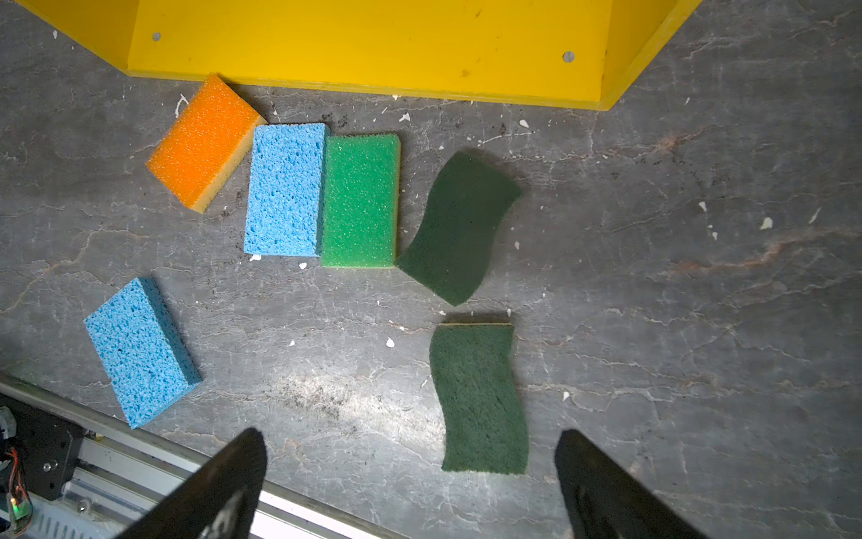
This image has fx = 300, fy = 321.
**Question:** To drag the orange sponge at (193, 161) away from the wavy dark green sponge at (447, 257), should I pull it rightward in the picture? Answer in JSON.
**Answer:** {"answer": "no"}

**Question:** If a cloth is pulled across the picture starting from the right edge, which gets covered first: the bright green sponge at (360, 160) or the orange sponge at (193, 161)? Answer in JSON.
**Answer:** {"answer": "the bright green sponge"}

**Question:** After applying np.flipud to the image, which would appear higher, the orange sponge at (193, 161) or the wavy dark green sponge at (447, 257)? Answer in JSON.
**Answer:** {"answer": "the wavy dark green sponge"}

